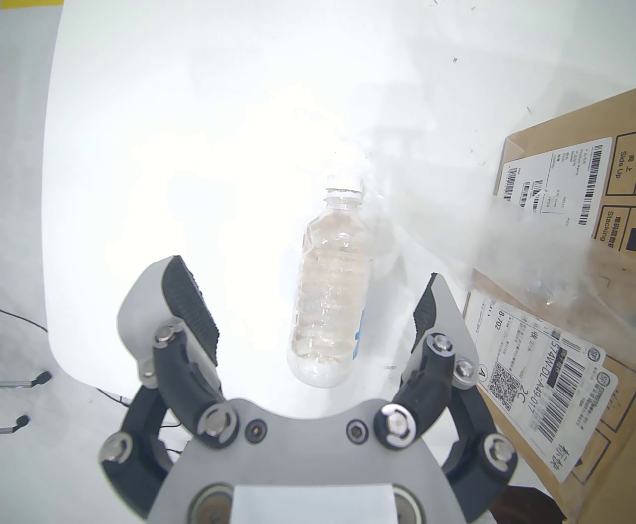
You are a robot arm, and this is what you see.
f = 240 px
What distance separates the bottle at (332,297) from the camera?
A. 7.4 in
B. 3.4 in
A
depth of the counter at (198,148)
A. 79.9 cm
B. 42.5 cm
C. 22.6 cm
C
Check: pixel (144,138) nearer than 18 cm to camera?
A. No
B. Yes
A
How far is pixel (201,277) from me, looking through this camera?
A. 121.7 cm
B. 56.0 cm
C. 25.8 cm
C
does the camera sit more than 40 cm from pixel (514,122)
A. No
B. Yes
A
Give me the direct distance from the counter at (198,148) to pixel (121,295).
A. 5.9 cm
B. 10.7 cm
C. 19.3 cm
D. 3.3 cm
C
